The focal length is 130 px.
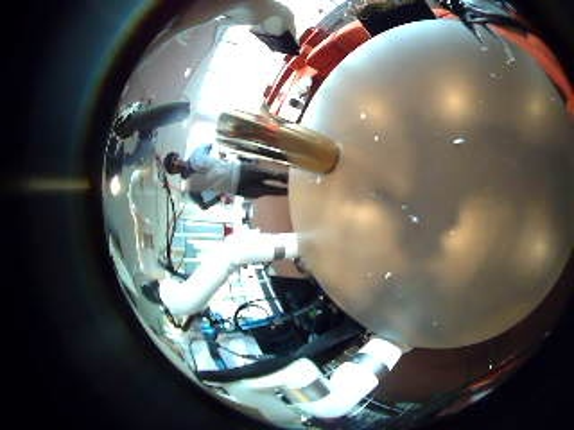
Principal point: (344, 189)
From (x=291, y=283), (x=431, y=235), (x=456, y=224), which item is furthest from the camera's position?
(x=291, y=283)

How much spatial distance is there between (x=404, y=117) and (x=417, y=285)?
0.31m

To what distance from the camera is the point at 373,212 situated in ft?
0.85

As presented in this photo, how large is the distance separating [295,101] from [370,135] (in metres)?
1.59

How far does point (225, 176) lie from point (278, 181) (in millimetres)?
563

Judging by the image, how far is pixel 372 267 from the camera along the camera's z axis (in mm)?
246

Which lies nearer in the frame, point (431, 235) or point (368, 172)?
point (431, 235)

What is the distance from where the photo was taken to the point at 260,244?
1.245 feet

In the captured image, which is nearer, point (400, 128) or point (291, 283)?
point (400, 128)

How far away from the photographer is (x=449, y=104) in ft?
0.56

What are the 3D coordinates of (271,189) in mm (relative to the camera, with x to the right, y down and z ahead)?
(-813, -4, 1388)

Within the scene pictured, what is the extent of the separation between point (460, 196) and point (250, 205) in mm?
4964

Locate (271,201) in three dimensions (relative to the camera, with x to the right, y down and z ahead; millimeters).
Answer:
(-1545, 258, 2632)

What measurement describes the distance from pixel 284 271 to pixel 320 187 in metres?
2.73

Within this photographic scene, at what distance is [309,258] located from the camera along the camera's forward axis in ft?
1.30

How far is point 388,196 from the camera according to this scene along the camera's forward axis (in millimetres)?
244

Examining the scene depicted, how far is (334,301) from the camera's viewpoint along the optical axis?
306 millimetres

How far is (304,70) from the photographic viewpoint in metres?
1.58

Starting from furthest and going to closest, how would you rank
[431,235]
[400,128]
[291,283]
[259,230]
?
[259,230] → [291,283] → [400,128] → [431,235]

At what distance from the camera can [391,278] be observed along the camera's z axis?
0.21m

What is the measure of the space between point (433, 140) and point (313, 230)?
1.234ft

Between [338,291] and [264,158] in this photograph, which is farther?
[338,291]

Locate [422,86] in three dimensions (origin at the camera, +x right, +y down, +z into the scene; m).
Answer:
(0.158, -0.209, 0.206)
